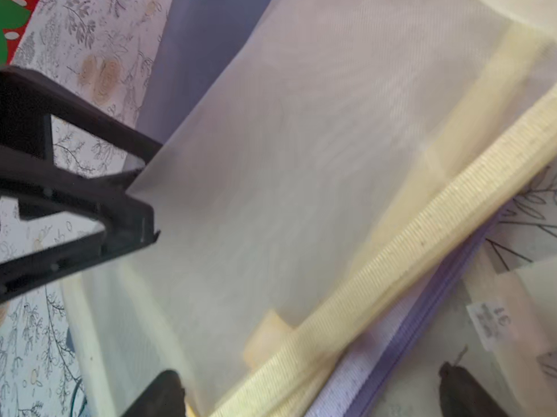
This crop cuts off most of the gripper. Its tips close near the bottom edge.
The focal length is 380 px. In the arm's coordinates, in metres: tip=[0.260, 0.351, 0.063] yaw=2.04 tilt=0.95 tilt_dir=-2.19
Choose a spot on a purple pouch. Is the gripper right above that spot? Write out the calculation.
Purple pouch: at (356, 404)
Where the gripper would land: (367, 380)
Gap right in the picture ~ -0.005 m
Gap up in the picture ~ -0.007 m
Picture right, in the arm's axes = (cos(yaw), sin(yaw)) = (cos(2.04), sin(2.04)) = (-0.452, 0.892)
Picture up, in the arm's axes = (-sin(yaw), cos(yaw)) = (-0.892, -0.452)
Move = gap right * picture right + gap up * picture up = -0.005 * (-0.452, 0.892) + (-0.007) * (-0.892, -0.452) = (0.009, -0.001) m
Goal = tip + move = (0.260, 0.351) + (0.009, -0.001) = (0.269, 0.350) m
Length of the move = sqrt(0.009**2 + (-0.001)**2) = 0.009 m
Lined up (within 0.02 m)? 0.009 < 0.02, so yes
